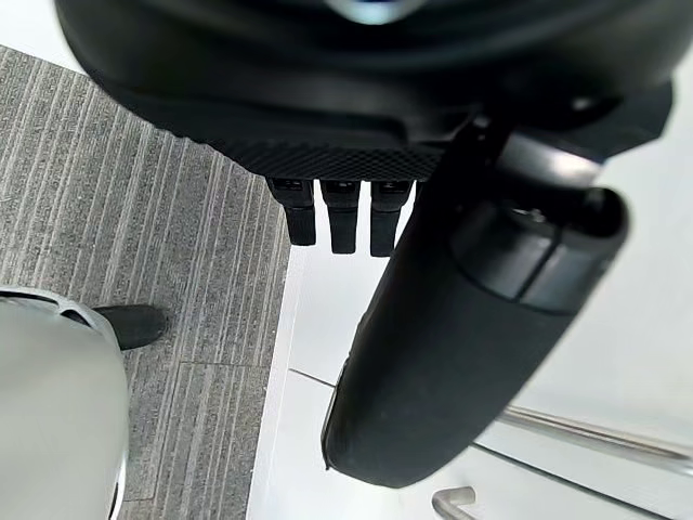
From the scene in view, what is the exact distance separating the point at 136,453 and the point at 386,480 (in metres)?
0.620

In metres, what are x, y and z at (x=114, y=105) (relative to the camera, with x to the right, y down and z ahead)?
(-0.425, -0.289, 0.542)

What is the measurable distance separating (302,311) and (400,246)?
19.66 inches

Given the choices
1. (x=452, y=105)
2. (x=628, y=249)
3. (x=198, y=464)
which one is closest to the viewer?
(x=452, y=105)

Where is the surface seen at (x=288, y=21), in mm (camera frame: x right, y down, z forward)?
(-9, -30, 38)

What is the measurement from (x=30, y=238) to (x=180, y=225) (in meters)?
0.205

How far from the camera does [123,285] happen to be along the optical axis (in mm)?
529

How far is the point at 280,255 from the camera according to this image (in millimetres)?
666

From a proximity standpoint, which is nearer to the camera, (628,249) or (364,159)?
(364,159)

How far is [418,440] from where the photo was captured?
0.071m

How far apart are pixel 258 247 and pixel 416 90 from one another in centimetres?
63.7

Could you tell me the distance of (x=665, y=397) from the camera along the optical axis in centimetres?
13.1

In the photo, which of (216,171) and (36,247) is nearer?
(36,247)

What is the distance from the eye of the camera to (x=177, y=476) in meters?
0.540

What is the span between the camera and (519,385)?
6.4cm

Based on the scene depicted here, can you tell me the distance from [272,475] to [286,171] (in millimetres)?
566

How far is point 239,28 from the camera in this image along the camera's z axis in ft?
0.128

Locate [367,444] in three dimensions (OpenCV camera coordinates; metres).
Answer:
(0.001, 0.039, 0.073)

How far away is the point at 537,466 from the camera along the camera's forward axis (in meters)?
0.173

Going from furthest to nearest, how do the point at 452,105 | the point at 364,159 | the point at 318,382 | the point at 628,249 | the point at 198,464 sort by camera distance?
the point at 198,464 > the point at 318,382 > the point at 628,249 > the point at 364,159 > the point at 452,105

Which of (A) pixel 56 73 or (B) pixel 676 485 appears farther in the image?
(A) pixel 56 73

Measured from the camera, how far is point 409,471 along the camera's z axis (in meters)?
0.078

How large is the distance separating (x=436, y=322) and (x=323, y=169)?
2.01 inches
